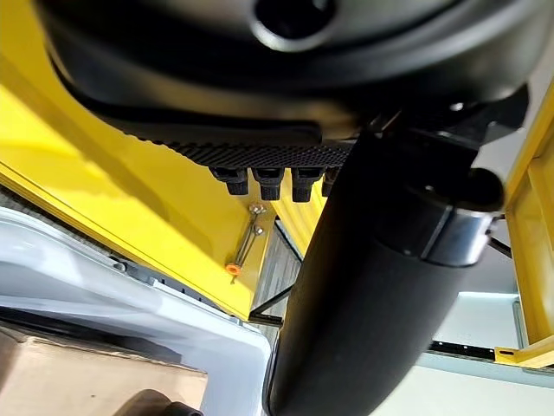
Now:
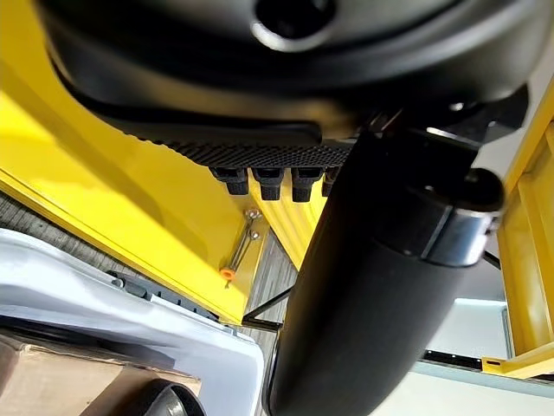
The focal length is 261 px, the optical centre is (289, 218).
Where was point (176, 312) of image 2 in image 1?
[180, 299]
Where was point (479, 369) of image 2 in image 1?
[492, 359]
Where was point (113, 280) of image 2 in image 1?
[115, 264]
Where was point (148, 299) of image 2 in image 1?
[151, 284]
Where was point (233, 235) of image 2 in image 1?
[237, 231]
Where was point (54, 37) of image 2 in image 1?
on the gripper
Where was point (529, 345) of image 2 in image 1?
[543, 333]
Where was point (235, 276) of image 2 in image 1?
[241, 271]
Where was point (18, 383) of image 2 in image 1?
[21, 376]
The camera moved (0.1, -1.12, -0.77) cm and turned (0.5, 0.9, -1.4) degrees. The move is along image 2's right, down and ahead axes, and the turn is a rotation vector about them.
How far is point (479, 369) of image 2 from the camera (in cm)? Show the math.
In image 1: (492, 359)
Lens distortion: small
With the camera's turn undone = (492, 359) rotated by (-0.5, -0.9, 1.4) degrees = (483, 365)
Shift in x = 483 − 479 = 4 px, too small to triangulate
Estimated depth ≈ 55.3 cm
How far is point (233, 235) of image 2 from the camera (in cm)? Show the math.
In image 1: (237, 231)
Lens distortion: small
With the camera's turn undone = (237, 231) rotated by (-0.5, -0.9, 1.4) degrees = (232, 232)
Shift in y = 232 − 235 = -3 px, too small to triangulate
Estimated depth ≈ 77.3 cm
